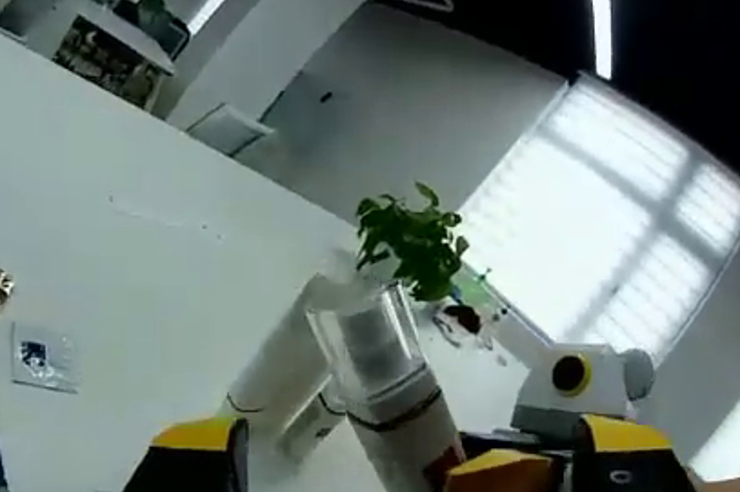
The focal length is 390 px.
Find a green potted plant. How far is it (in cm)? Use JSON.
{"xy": [413, 236], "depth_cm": 109.4}
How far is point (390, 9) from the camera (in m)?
3.533
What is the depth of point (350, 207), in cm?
309.1
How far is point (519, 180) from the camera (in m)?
2.728
